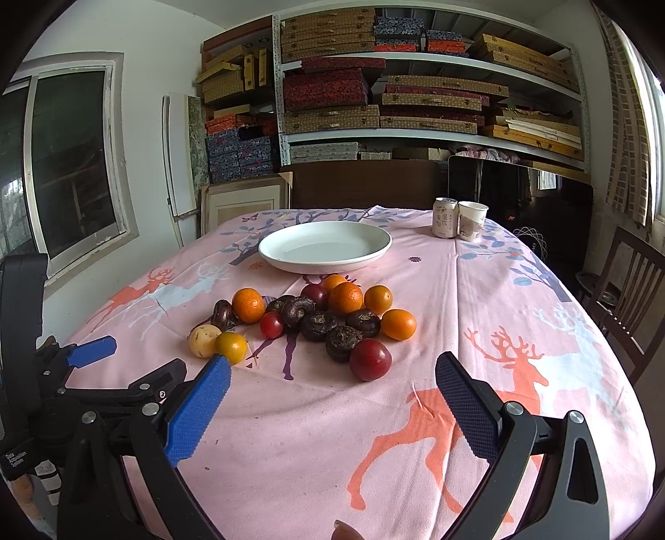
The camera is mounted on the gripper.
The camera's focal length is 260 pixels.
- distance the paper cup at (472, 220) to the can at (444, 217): 6.6 cm
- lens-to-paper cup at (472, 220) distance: 50.6 cm
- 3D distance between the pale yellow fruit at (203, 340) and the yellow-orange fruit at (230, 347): 3.8 cm
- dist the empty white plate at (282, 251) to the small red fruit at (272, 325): 25.8 cm
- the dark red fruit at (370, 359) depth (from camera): 22.0 cm
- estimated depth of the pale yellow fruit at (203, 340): 25.7 cm
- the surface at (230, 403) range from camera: 21.0 cm
